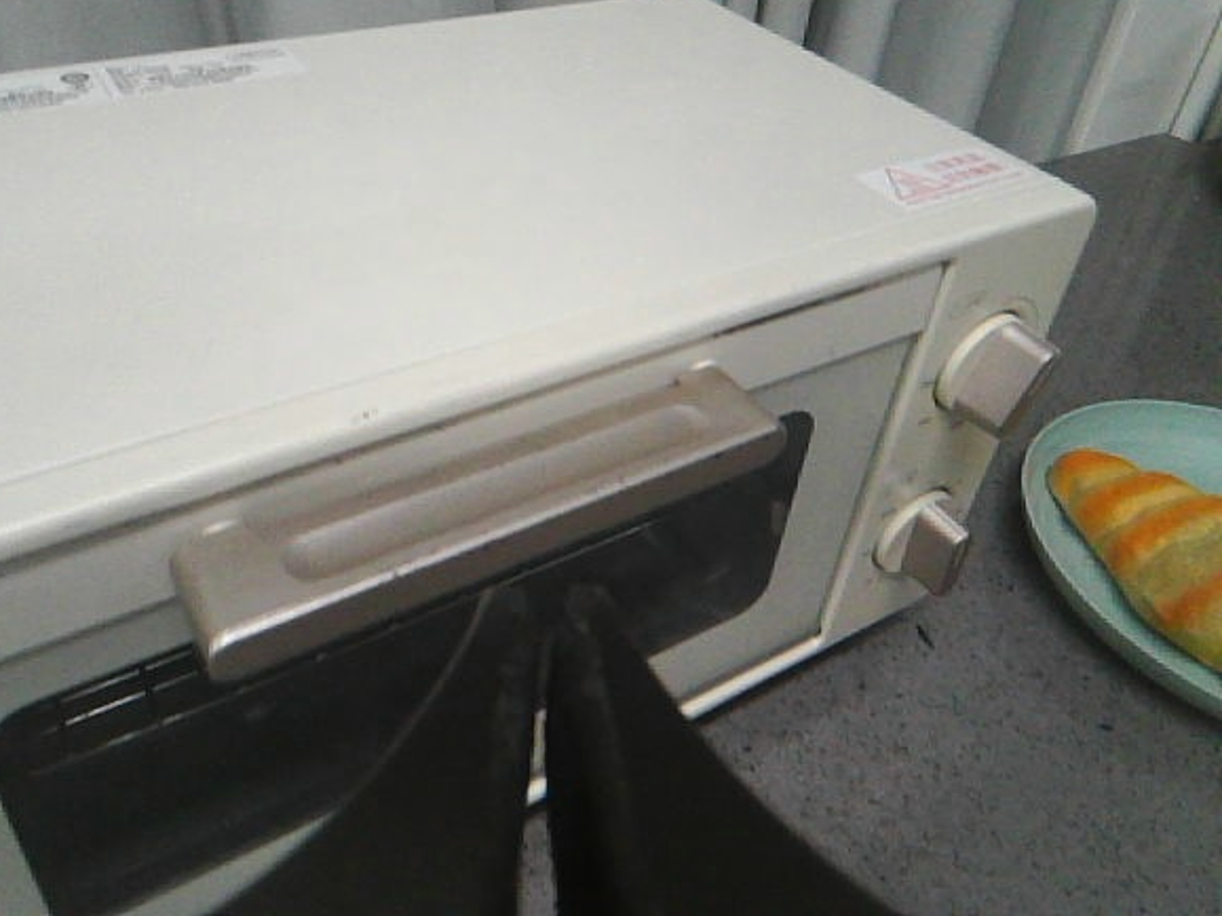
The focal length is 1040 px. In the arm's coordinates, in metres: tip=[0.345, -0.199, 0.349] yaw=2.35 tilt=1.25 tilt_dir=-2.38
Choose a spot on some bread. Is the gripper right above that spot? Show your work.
Bread: pixel (1153, 526)
Going straight down, the gripper lands at: (521, 828)
Offset right in the picture: about 0.276 m
Offset up in the picture: about 0.236 m
Picture right, in the arm's axes = (cos(yaw), sin(yaw)) = (cos(2.35), sin(2.35)) = (-0.703, 0.711)
Picture up, in the arm's axes = (-sin(yaw), cos(yaw)) = (-0.711, -0.703)
Move = offset right * picture right + offset up * picture up = 0.276 * (-0.703, 0.711) + 0.236 * (-0.711, -0.703) = (-0.362, 0.030) m
Target = tip + move = (0.345, -0.199) + (-0.362, 0.030) = (-0.017, -0.169) m
Length of the move = sqrt((-0.362)^2 + 0.030^2) = 0.363 m
Lined up (within 0.02 m)? 0.363 >= 0.02, so no
